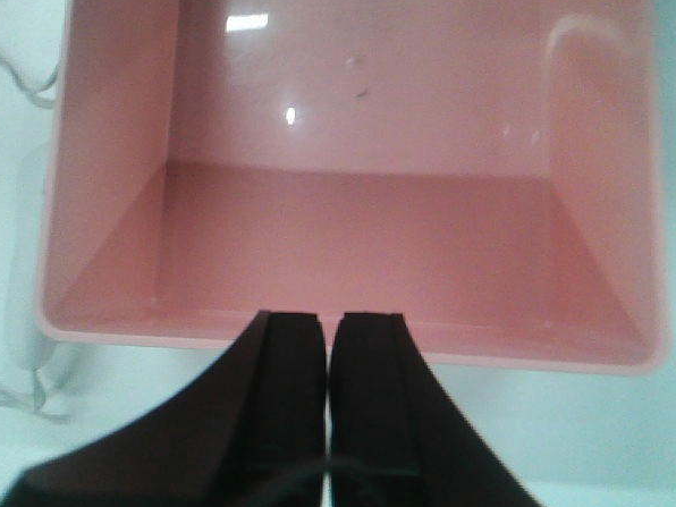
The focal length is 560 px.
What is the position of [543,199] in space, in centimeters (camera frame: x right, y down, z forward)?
(11.3, -3.0, 31.3)

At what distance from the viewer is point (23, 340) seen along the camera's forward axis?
31.7cm

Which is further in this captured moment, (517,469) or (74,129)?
(517,469)

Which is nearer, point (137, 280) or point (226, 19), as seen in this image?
point (137, 280)

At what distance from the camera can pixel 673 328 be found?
31.2 cm

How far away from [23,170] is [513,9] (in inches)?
11.96

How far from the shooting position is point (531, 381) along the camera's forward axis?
1.033ft

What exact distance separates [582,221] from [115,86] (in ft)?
0.810

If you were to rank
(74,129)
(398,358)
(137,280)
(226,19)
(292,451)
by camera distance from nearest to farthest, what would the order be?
(292,451) < (398,358) < (74,129) < (137,280) < (226,19)

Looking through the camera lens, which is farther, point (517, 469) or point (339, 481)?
point (517, 469)

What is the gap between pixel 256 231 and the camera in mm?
326

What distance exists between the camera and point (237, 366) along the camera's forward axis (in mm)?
89

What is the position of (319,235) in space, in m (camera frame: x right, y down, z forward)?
(-0.011, -0.011, 0.324)

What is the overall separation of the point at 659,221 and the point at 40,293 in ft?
0.828

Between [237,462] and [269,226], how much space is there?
26.5 centimetres

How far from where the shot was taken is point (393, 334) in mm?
101

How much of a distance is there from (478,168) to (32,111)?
0.883ft

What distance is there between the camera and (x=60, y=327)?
227 mm

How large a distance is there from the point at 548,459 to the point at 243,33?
0.297 metres

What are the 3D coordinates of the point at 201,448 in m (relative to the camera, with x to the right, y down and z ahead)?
(-0.015, 0.022, 0.064)

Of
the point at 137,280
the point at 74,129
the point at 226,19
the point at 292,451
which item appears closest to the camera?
the point at 292,451

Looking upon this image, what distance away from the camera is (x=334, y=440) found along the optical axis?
0.254 feet

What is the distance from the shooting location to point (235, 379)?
0.084 meters
